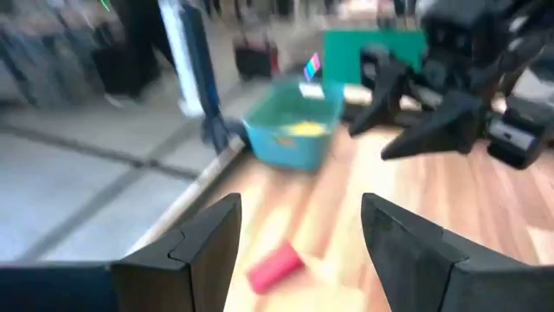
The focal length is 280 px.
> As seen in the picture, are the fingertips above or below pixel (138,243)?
above
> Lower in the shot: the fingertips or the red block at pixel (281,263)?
the red block at pixel (281,263)
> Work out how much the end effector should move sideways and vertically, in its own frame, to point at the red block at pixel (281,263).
left by 8 millimetres and down by 159 millimetres
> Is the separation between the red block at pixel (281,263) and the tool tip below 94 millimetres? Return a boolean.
false
